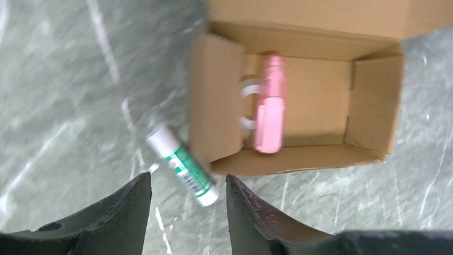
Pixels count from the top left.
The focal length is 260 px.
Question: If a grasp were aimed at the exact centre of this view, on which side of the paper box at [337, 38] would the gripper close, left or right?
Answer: left

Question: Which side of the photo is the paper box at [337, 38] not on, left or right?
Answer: left

